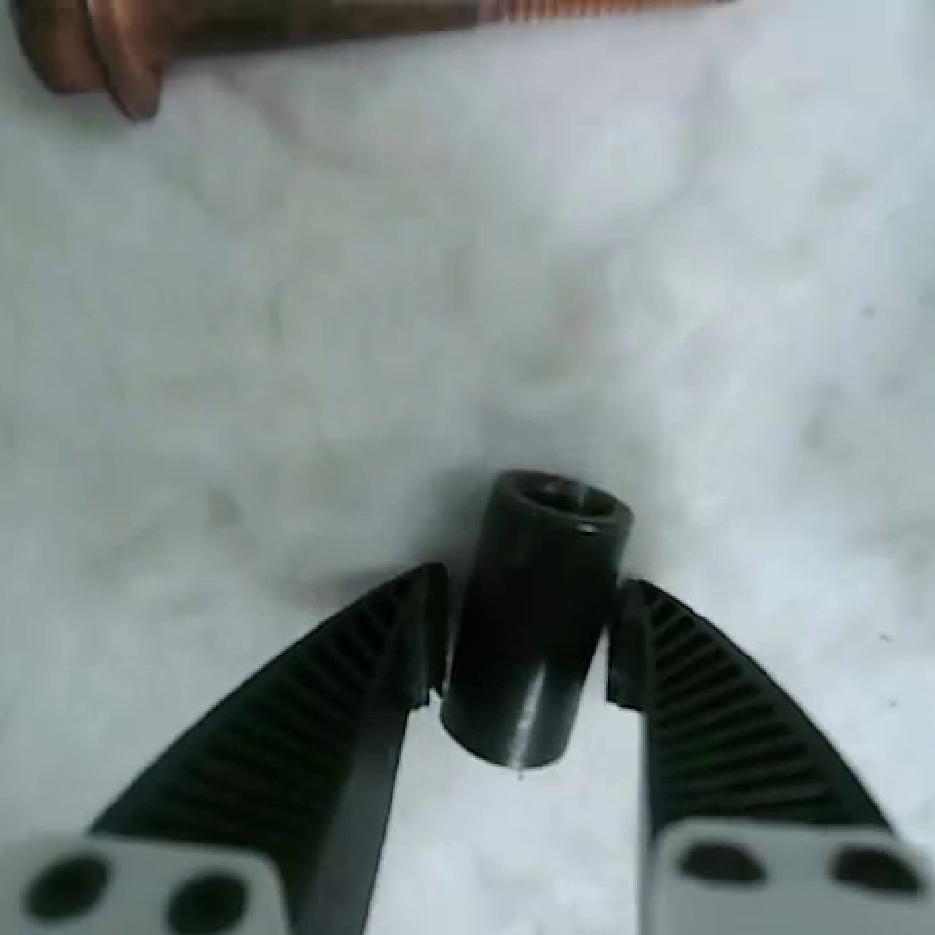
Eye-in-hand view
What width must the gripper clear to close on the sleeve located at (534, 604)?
2.0 centimeters
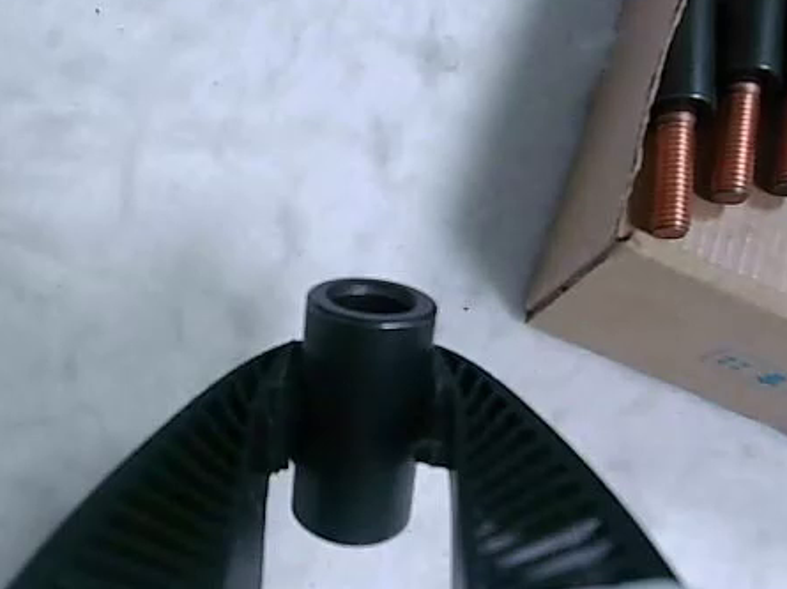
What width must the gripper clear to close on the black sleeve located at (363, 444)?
2.1 centimeters
